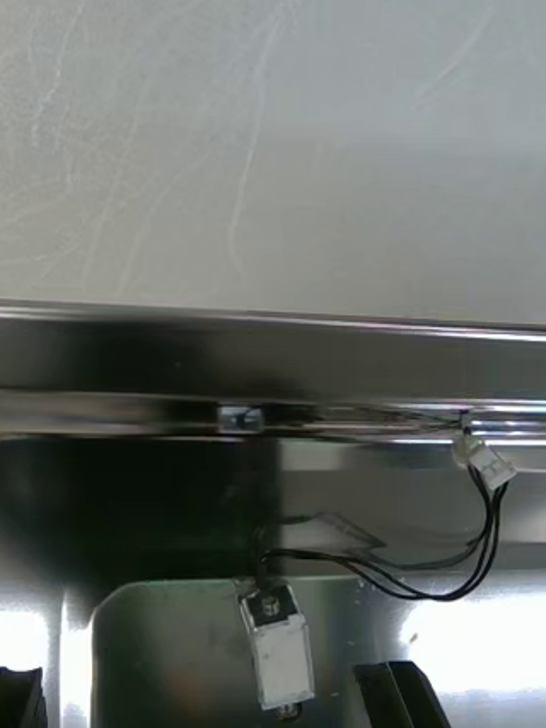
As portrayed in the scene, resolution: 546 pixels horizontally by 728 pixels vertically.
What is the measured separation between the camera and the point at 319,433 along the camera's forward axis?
0.432 ft

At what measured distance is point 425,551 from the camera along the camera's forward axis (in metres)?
0.145

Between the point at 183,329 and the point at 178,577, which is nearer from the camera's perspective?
the point at 183,329

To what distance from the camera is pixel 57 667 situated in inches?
5.13

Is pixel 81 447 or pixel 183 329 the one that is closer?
pixel 183 329

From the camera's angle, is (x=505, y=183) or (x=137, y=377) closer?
(x=137, y=377)

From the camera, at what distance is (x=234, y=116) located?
0.377 feet

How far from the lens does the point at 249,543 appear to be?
5.28 inches

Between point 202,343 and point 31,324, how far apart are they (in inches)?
0.88

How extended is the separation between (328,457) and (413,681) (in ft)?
0.150

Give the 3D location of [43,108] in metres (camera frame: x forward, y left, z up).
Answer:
(0.107, 0.038, 0.042)

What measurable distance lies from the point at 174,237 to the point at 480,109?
0.196 feet

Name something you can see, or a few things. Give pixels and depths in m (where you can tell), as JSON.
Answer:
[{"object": "black cable", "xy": [442, 580]}, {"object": "metal tray", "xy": [222, 331], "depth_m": 0.090}, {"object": "light table", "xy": [222, 67], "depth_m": 0.113}]

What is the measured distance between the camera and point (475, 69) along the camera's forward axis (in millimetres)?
123

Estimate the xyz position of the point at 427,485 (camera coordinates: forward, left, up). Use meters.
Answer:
(0.140, -0.031, -0.025)

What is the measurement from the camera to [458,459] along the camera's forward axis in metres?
0.141

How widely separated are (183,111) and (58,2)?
2.6 centimetres

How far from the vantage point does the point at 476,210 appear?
0.130 metres
